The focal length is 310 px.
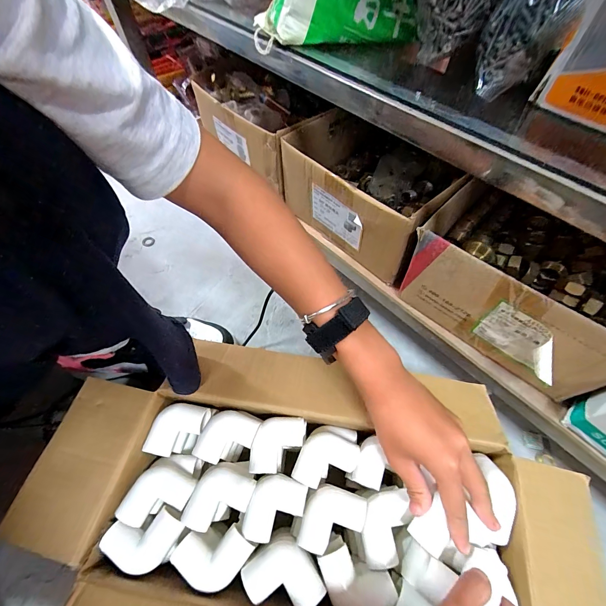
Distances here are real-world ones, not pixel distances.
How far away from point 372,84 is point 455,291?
0.223 meters

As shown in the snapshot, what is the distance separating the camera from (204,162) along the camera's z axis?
0.763ft

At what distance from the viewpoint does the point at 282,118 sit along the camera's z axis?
49.7 centimetres

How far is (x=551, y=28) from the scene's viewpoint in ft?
0.744

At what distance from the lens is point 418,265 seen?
364 mm

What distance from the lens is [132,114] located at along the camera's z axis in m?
0.172

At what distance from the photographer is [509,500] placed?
0.288m

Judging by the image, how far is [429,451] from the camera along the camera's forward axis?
254mm

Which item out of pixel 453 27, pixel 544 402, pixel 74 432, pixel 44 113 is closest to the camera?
pixel 44 113

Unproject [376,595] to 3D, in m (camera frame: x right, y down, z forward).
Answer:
(0.063, 0.250, 0.265)

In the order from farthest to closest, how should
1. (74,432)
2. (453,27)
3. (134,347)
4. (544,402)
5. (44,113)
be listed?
(134,347) → (544,402) → (74,432) → (453,27) → (44,113)

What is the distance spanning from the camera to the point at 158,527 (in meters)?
0.284

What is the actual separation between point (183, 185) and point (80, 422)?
0.267 meters

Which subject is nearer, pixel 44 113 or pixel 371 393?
pixel 44 113

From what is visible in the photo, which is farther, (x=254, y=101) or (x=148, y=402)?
(x=254, y=101)

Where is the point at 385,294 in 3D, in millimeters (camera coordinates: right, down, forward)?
(117, -12, 436)

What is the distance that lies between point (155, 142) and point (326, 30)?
0.227 metres

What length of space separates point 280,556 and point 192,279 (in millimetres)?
454

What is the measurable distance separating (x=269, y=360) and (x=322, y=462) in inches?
4.99

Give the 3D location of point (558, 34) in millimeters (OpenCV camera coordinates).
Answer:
(186, -196, 225)

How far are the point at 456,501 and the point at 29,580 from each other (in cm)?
47.6

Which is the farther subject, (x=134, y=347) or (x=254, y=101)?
(x=254, y=101)

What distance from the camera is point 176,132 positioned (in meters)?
0.203
